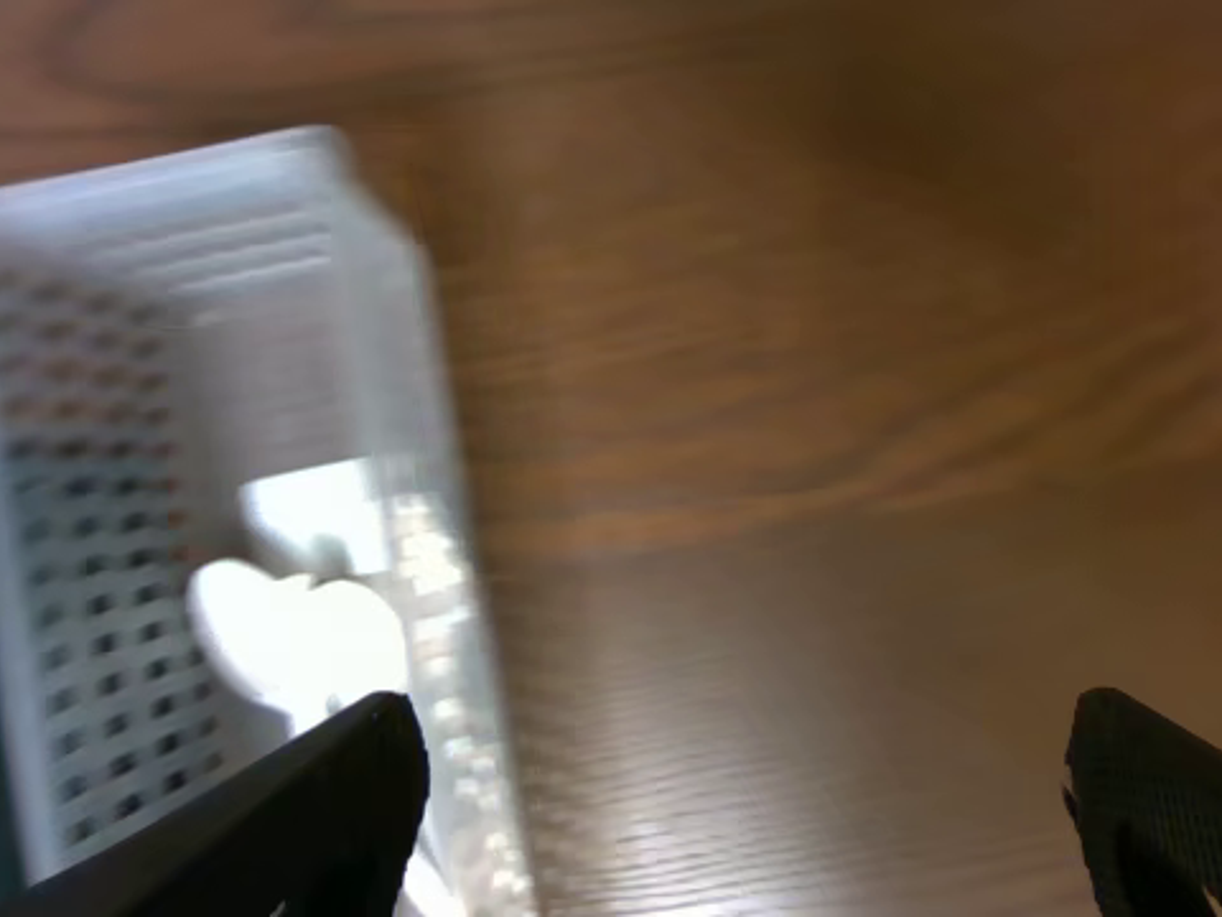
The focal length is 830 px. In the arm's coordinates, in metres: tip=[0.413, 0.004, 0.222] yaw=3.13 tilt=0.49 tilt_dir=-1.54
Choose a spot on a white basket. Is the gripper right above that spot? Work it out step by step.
White basket: at (187, 317)
Going straight down, the gripper lands at: (747, 580)
Error right in the image ≈ -0.228 m
Error up in the image ≈ 0.104 m
Image right, in the arm's axes = (cos(yaw), sin(yaw)) = (cos(3.13), sin(3.13)) = (-1.000, 0.012)
Image up, in the arm's axes = (-sin(yaw), cos(yaw)) = (-0.012, -1.000)
Move = error right × image right + error up × image up = -0.228 × (-1.000, 0.012) + 0.104 × (-0.012, -1.000) = (0.227, -0.107) m
Target = tip + move = (0.413, 0.004) + (0.227, -0.107) = (0.640, -0.103) m
Distance to move = √(0.227² + (-0.107)²) = 0.251 m
Lined up (within 0.02 m)? 0.251 ≥ 0.02, so no
